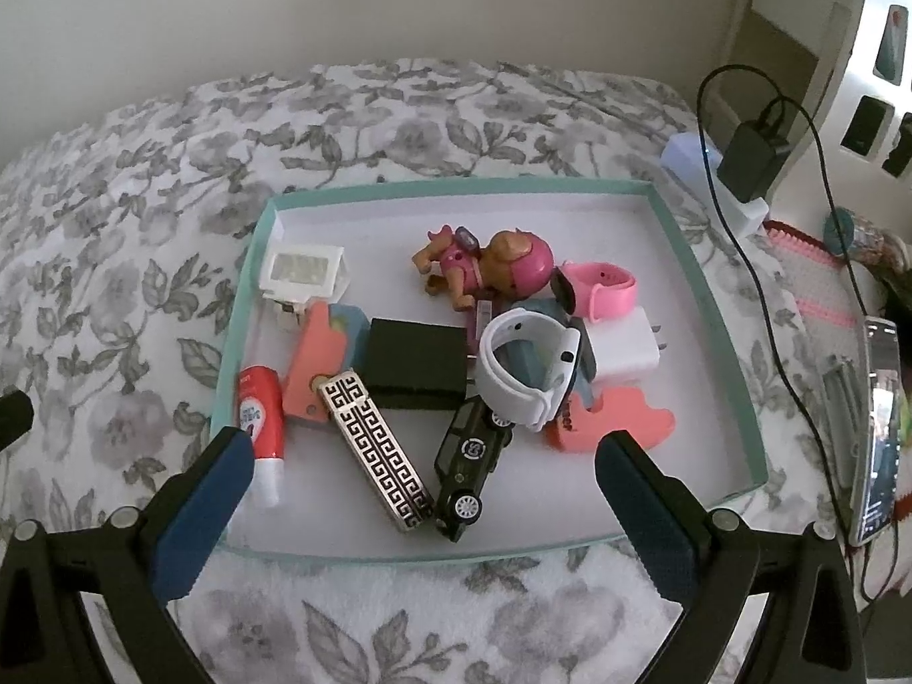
> With x counting up from the image's left edge, would assigning the white clock's x to the pink toy pup by mistake give an x that is too small or too large?
A. too large B. too small
B
> For someone behind the camera facing the same way, is the red tube on their left-hand side?
A. yes B. no
A
> Cutting away the image from the bottom up, is the pink toy pup gone before the patterned bar?
A. yes B. no
B
> Would turning the camera left swing it toward or away from the white clock?
A. away from B. toward
B
> Would lifting the teal-rimmed tray seen at 687,285 straight up in the picture leave it on the left side of the image?
A. no B. yes
A
> In a horizontally flipped copy of this photo, which side would the pink toy pup be on compared with the red tube, right or left?
A. left B. right
A
